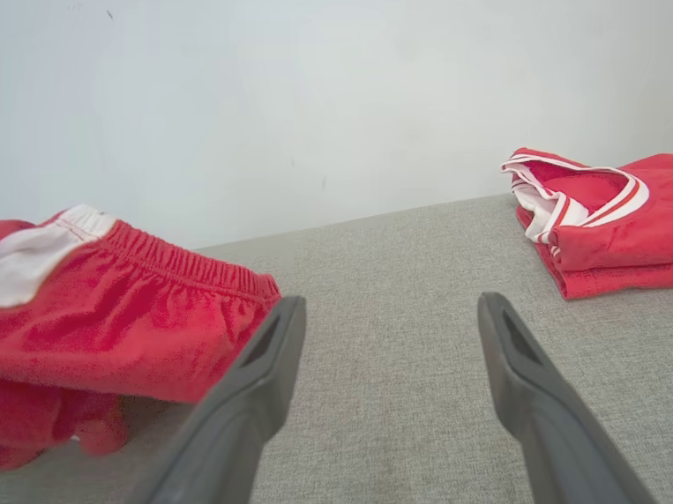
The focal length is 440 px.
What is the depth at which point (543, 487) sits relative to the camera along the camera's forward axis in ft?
0.21

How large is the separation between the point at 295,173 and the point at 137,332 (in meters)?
0.44

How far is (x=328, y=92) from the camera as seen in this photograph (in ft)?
1.83

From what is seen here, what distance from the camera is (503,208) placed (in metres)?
0.38

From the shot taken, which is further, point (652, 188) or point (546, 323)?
point (652, 188)

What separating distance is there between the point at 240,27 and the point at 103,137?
0.780 ft

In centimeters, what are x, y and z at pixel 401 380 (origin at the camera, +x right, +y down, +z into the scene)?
(3.4, 6.6, 21.7)

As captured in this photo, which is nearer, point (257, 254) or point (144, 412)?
point (144, 412)

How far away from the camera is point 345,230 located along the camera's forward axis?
417 millimetres

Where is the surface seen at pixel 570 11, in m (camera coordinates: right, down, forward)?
(0.264, -0.274, 0.474)

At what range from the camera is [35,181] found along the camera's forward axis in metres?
0.67

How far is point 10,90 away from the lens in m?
0.62

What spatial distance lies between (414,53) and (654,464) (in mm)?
496

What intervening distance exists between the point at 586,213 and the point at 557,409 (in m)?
0.23

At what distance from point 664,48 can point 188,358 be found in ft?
1.96

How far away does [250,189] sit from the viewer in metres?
0.63

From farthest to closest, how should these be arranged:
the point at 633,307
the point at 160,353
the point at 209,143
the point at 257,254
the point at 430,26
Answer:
the point at 209,143
the point at 430,26
the point at 257,254
the point at 633,307
the point at 160,353

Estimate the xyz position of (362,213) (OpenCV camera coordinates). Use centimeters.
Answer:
(3.7, -5.4, 61.6)

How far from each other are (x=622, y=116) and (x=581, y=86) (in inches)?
2.62

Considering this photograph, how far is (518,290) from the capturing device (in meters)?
0.26

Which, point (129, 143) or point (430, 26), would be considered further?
point (129, 143)

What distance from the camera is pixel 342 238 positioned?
40.1 cm

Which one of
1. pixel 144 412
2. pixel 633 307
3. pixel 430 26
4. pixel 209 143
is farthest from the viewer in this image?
pixel 209 143
